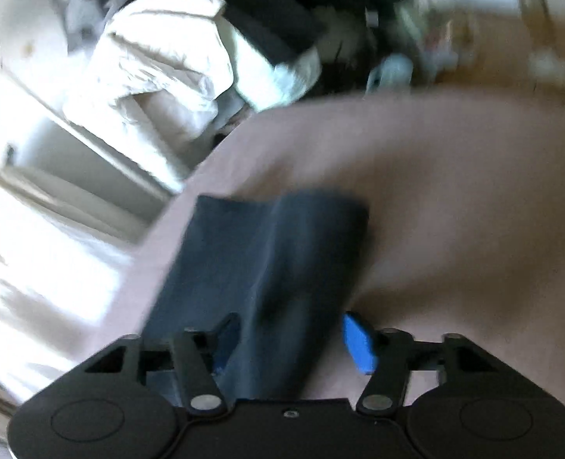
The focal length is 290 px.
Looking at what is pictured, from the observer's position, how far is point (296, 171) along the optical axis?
1.105 feet

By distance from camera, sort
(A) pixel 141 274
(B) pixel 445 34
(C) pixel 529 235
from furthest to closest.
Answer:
(B) pixel 445 34, (A) pixel 141 274, (C) pixel 529 235

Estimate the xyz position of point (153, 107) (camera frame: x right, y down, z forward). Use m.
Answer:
(-0.381, -0.372, 0.758)

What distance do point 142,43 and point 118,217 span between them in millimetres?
552

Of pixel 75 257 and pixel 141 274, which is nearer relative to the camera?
pixel 141 274

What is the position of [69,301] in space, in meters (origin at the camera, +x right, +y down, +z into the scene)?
(-0.658, 0.205, 0.702)

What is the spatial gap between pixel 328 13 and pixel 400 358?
1360 mm

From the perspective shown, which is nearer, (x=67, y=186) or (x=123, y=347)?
(x=123, y=347)

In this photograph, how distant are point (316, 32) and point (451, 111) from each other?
75.6 centimetres

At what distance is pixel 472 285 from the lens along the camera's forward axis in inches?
5.63

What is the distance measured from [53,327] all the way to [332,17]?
1.587 metres

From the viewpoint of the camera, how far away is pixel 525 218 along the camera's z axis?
0.137 meters

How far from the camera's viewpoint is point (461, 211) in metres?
0.173

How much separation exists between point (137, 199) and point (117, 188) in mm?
86

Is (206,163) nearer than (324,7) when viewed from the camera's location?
Yes

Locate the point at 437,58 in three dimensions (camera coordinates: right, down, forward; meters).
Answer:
(0.849, -0.975, 1.246)

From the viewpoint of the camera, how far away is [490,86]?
959 mm

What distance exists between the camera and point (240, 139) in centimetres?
53.4

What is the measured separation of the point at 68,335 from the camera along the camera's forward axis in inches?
27.03

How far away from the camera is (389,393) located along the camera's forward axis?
0.187 ft

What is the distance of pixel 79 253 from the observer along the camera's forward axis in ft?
2.302

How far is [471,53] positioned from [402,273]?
67.84 inches

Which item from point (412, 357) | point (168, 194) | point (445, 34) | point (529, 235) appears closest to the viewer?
point (412, 357)
